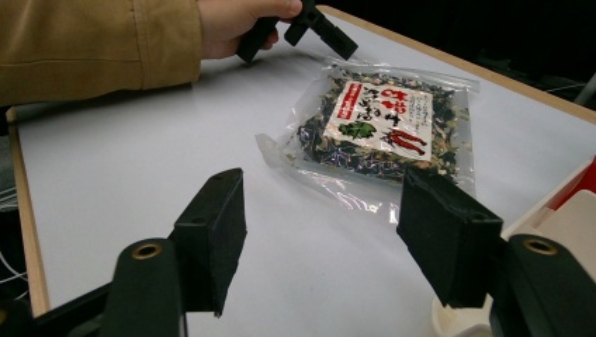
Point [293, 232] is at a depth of 23.3 cm.
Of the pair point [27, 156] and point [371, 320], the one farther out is point [27, 156].
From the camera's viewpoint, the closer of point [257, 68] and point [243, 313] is point [243, 313].
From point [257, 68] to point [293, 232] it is 27.2 cm.
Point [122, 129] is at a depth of 32.2 cm.
